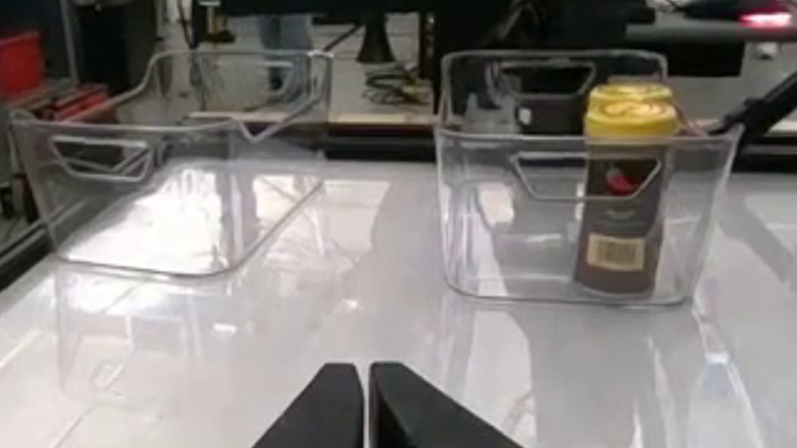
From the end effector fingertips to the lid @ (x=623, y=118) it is 15.7 in.
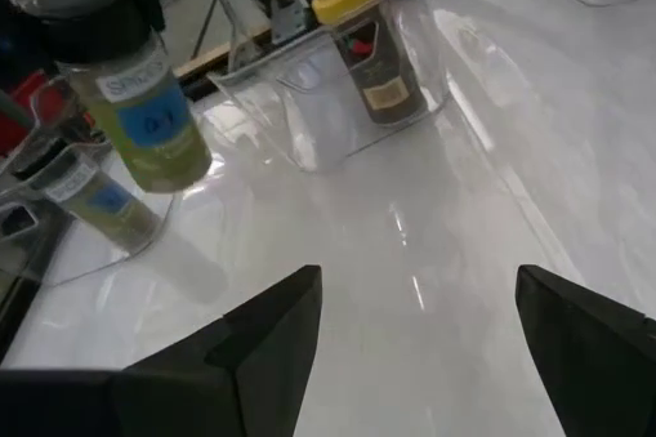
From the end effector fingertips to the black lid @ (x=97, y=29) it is 6.9 in.
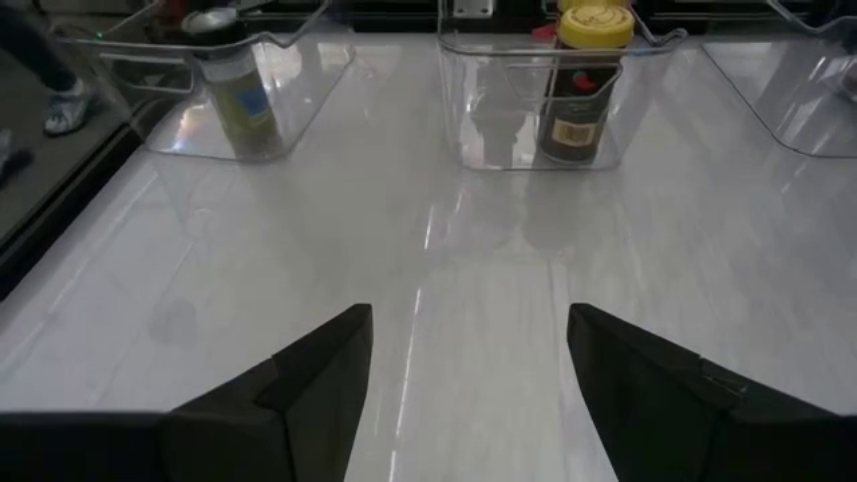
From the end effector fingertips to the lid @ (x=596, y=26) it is 10.5 in.
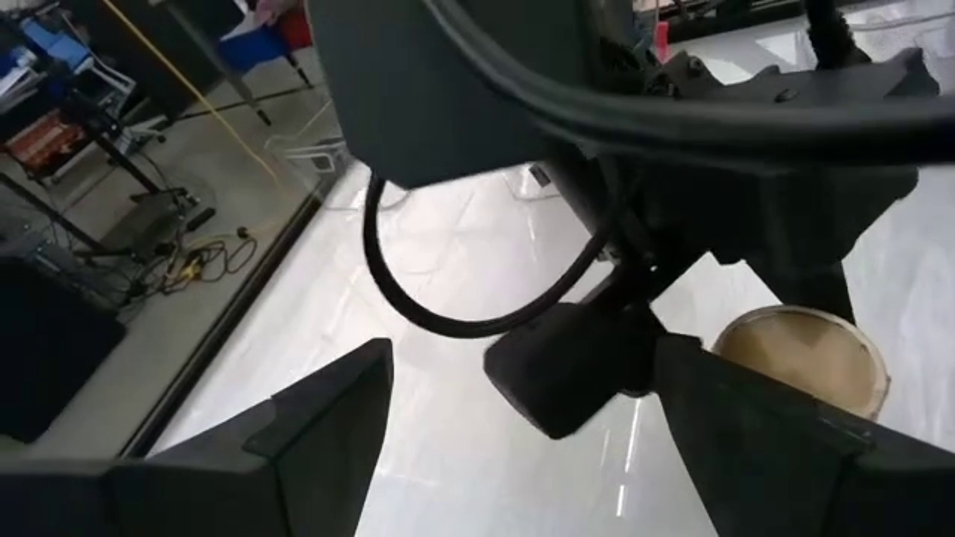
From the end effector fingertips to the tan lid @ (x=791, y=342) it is 5.4 in.
